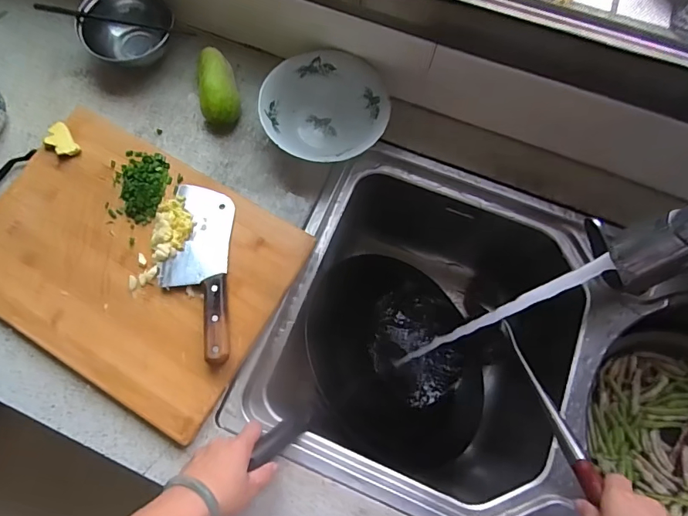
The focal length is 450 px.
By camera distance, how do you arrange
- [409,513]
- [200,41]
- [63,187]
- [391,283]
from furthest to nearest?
[391,283] > [200,41] > [63,187] > [409,513]

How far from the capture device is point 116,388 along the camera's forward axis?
1.642 feet

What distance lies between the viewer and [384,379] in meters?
0.73

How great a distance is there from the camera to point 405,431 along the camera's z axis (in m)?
0.69

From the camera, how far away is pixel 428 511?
1.647 feet

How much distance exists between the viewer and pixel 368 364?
73.3cm

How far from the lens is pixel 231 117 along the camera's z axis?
0.60 meters

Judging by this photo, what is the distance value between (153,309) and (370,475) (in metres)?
0.32

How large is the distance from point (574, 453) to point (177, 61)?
2.313 ft

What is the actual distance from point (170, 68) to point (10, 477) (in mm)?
1264

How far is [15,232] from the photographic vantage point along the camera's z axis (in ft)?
1.77

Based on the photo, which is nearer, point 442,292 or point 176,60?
point 176,60

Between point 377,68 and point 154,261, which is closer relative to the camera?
point 154,261

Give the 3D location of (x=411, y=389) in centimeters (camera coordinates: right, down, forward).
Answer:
(10.5, 21.1, 73.1)

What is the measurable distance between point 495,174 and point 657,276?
0.22m

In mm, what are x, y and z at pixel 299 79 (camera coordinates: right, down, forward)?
(-63, -249, 619)

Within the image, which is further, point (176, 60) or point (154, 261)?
point (176, 60)

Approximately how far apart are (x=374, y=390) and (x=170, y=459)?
1.091ft

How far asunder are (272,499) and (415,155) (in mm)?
473

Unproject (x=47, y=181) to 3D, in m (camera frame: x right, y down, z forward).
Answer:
(-0.401, -0.103, 0.570)

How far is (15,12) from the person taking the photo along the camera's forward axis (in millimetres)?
671

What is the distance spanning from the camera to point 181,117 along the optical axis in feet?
2.07

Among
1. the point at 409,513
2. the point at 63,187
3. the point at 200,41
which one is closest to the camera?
the point at 409,513
